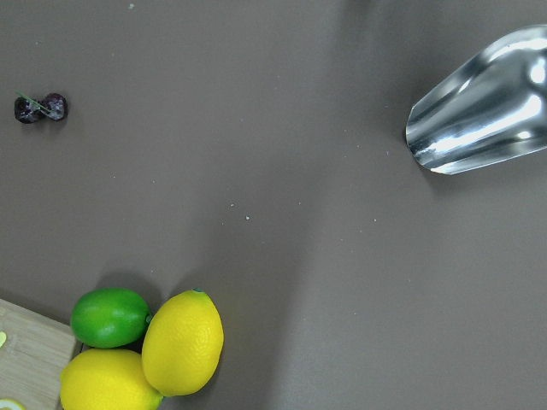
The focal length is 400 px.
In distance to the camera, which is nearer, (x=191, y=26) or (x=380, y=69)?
(x=380, y=69)

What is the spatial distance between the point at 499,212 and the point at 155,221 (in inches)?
12.55

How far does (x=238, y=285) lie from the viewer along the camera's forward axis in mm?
375

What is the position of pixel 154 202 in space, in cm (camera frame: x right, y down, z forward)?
(-11.8, -0.2, 38.9)

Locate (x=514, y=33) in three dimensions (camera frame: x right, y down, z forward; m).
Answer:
(0.200, -0.142, 0.328)

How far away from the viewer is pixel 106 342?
34.4 cm

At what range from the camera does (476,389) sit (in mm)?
345

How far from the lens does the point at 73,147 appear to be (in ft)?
1.32

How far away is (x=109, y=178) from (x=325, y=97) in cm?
22.7

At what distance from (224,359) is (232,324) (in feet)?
0.11

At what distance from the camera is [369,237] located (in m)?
0.36

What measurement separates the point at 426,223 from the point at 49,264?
0.37m

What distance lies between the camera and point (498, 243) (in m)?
0.35

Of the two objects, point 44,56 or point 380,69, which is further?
point 44,56

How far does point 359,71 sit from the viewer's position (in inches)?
14.54

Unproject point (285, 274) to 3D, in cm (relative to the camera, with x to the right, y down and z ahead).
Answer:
(1.0, 6.6, 37.0)

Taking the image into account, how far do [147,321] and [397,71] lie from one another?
323 millimetres

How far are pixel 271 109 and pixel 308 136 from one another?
0.04 meters

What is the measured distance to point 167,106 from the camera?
392mm

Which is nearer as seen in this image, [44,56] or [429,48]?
[429,48]

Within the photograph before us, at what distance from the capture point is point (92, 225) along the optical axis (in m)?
0.40
